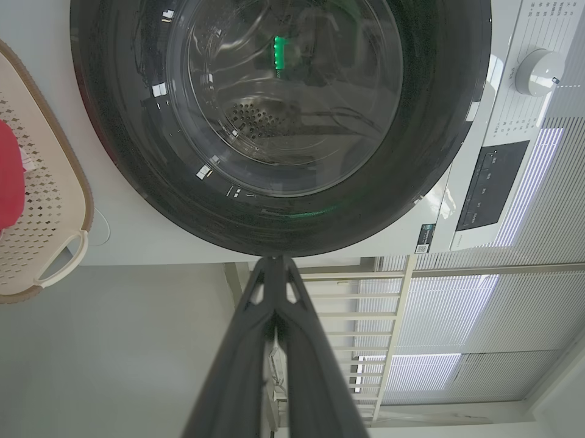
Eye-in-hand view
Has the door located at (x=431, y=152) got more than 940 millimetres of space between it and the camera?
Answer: No
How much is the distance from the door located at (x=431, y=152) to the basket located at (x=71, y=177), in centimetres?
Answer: Around 51.2 centimetres
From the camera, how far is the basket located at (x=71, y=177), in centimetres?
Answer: Around 43.3 centimetres
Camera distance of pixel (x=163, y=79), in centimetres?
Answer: Around 36.9 centimetres
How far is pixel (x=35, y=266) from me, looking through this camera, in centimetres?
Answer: Around 36.8 centimetres
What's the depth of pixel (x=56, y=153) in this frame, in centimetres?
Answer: Around 41.1 centimetres
